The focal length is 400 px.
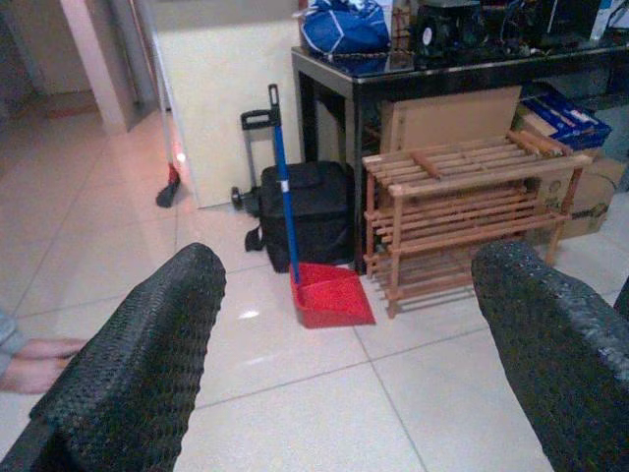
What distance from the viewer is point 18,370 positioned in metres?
1.03

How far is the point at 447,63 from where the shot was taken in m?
1.14

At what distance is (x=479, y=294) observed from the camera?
0.10m

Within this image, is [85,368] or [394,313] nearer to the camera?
[85,368]

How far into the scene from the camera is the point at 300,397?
3.279 ft

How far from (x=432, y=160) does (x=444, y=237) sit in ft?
0.70

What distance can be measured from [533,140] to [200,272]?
1.26m

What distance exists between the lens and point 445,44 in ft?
3.93

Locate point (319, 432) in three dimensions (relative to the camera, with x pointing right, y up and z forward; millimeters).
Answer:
(5, -454, 930)

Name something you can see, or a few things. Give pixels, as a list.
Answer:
- black bag (310, 211)

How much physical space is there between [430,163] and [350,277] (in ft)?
1.56

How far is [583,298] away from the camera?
0.213ft

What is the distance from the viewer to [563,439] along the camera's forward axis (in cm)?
6.5

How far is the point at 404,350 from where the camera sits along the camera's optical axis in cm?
110.3

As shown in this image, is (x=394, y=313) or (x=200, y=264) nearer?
(x=200, y=264)

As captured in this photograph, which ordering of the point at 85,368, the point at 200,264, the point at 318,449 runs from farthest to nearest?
the point at 318,449 > the point at 200,264 > the point at 85,368

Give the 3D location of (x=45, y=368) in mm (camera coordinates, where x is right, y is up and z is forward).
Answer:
(-713, -345, 1048)
